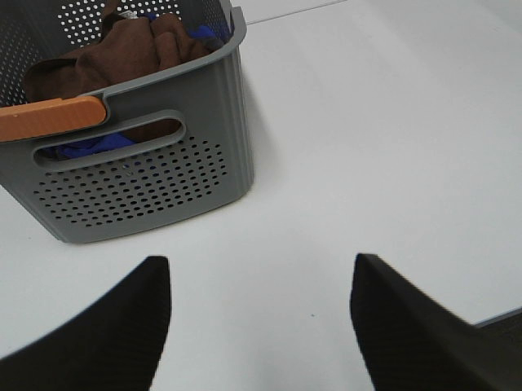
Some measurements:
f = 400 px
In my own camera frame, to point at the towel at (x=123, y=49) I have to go up.
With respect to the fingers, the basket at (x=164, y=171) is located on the left.
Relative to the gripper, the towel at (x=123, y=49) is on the left.
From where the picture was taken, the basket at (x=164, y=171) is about 0.371 meters away.
